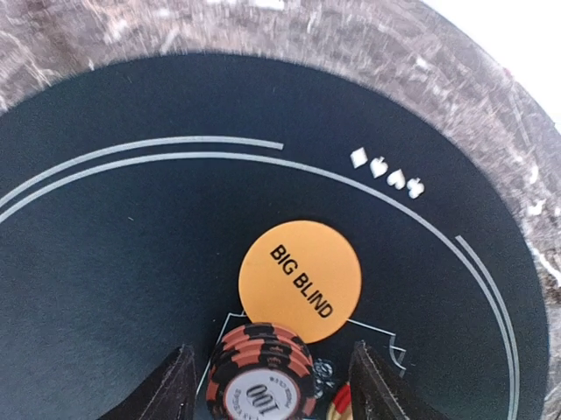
Query: Would you say the surface at <41, 395> lies more than 20 cm from where the camera is? Write 1 for yes and 0 for no.
Result: 0
Query: distance camera the surface at <173, 214>
In cm, please.
Result: 11.2 cm
Query: Give the depth of the surface at <159, 283> relative to the camera. In cm, please.
Result: 10.8 cm
Query: Find the real distance, not the image one, between the surface at <359, 380> and the surface at <336, 333>. In cm, please.
Result: 3.3 cm
Query: Where along the depth axis is the surface at <277, 103>, counting from the camera? In cm, please.
Result: 12.7 cm
